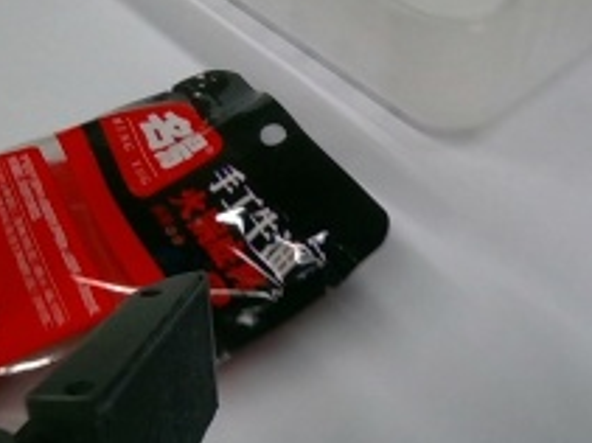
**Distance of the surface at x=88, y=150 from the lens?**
204 millimeters

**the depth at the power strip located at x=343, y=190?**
I'd need a view that shows the power strip, and this one doesn't.

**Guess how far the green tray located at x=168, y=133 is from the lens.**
I can't answer that: there isn't a green tray in the photo.

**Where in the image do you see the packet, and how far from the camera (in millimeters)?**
x=51, y=250, 175 millimeters

